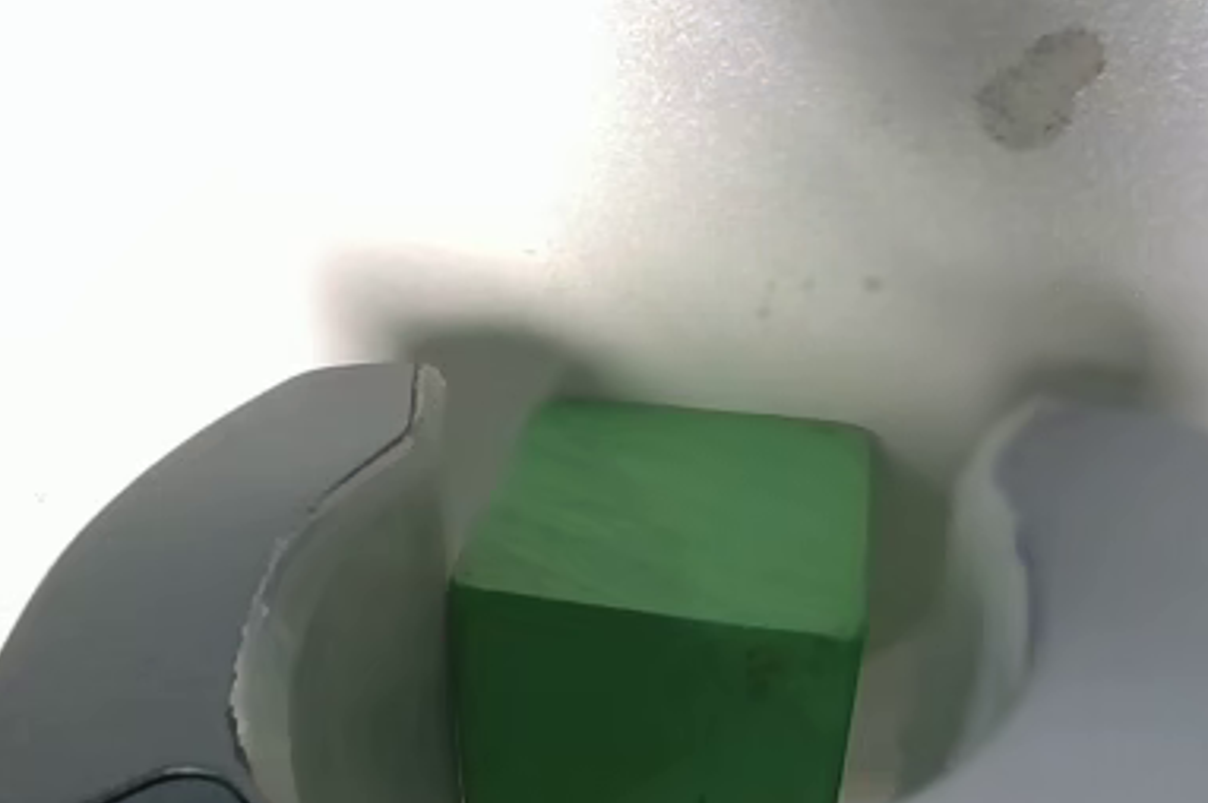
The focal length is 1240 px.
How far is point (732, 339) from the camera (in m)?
0.14
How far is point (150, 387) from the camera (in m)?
0.17
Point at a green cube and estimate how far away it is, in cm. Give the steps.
Location: (662, 583)
Opposite edges: (449, 628), (864, 637)
Size in pixels = √((864 − 449)² + (637 − 628)²) = 415 px
Real size ≈ 3.8 cm
Depth = focal length × real size / size in pixels = 1240 × 3.8 / 415 = 11.4 cm
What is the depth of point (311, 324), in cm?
16.0
